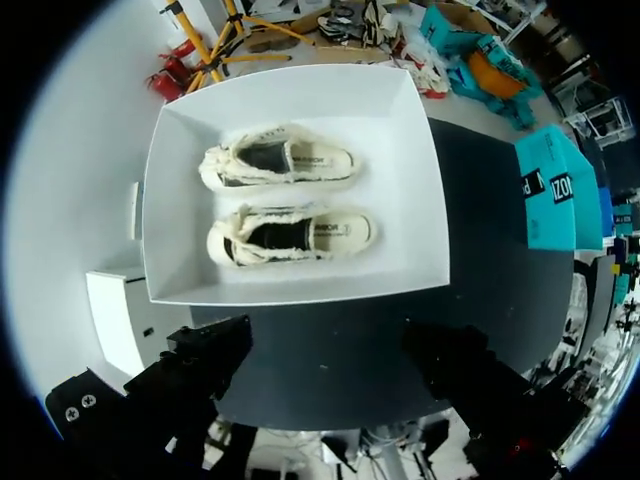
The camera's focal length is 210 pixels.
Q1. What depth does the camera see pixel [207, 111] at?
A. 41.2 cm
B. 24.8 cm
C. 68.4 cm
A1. B.

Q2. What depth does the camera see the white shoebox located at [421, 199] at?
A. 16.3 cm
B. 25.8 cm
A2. B.

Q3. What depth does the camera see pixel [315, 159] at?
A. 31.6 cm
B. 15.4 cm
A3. A.

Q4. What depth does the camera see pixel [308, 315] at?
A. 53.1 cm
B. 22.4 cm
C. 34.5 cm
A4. C.

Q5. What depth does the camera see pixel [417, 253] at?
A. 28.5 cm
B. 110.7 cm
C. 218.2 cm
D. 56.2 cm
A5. A.

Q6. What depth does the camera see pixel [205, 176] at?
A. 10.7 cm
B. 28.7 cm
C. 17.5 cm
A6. B.

